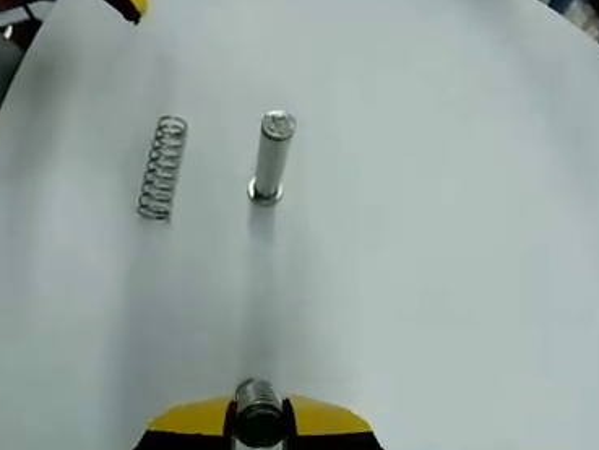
Please report the distance between the lens and the point at (46, 143).
0.157m
Please report the distance between the lens and the point at (158, 20).
0.203m
Please report the distance between the lens and the point at (456, 148).
0.205m
Please report the distance between the lens and the point at (489, 75).
0.248m
